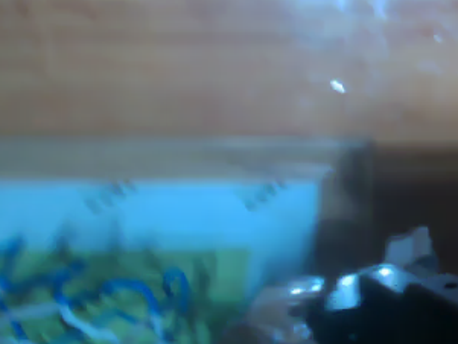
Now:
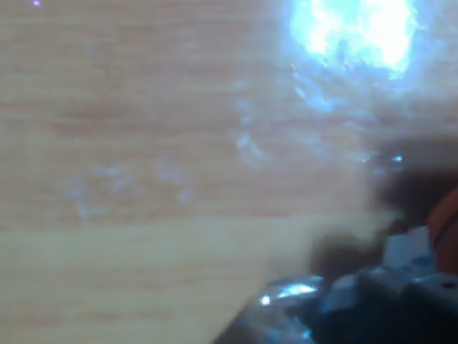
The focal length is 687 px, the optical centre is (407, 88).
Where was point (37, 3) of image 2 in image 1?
out of view
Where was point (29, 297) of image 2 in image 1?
out of view
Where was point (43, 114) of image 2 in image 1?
out of view
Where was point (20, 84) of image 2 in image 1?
out of view
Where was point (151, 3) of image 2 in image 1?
out of view
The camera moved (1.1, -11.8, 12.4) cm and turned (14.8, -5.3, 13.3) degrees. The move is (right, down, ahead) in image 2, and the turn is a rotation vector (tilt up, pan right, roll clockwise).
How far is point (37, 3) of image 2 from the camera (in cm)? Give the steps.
In image 1: out of view, so can't triangulate
Estimated depth ≈ 27.3 cm
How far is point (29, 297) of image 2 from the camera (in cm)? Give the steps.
In image 1: out of view, so can't triangulate
Estimated depth ≈ 27.2 cm
